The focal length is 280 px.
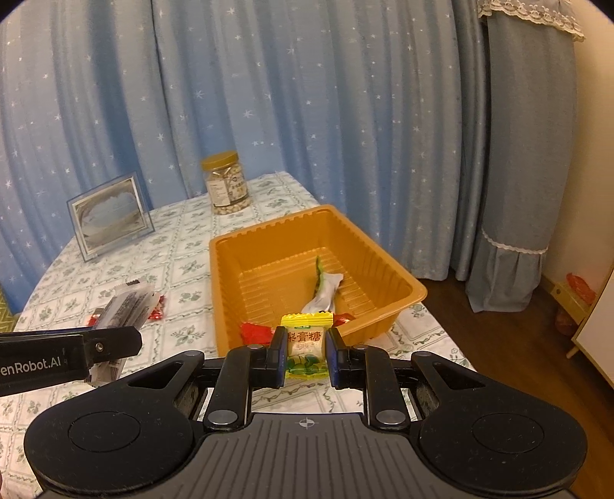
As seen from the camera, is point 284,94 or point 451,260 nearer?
point 284,94

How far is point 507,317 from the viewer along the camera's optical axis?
3.914ft

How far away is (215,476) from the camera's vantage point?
0.127ft

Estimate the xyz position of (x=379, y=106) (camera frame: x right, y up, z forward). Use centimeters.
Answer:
(27.3, 59.1, 92.4)

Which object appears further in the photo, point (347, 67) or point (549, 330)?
point (549, 330)

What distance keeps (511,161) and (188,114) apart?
3.832 feet

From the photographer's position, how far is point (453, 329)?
121.6 centimetres

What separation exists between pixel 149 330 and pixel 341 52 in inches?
38.26

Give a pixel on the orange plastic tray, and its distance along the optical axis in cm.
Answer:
(416, 286), 28.5 cm

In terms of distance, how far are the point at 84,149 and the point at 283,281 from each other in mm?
862

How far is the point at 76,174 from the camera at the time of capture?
716mm

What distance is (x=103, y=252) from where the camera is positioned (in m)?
0.61

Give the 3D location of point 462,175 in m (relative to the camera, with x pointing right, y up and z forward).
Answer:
(0.730, 0.423, 1.153)

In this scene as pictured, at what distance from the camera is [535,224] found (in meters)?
0.92

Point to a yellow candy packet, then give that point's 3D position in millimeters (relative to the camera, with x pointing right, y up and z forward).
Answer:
(307, 343), at (1, -37, 136)

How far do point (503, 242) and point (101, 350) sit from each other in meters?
1.35

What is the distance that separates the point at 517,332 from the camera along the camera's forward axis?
3.643ft

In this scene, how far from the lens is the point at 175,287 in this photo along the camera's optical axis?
470 millimetres

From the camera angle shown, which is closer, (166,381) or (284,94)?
(166,381)
